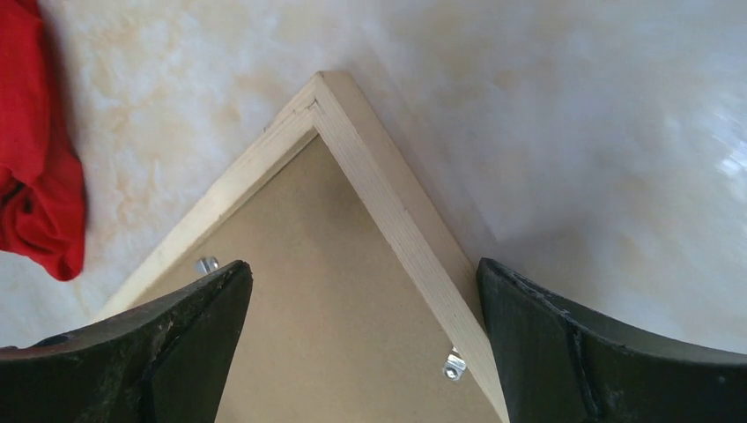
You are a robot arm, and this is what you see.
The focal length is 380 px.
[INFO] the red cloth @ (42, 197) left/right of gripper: left
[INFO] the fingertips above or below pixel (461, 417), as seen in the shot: above
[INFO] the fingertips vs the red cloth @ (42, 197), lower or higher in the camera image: lower
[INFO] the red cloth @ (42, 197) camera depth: 26.9 cm
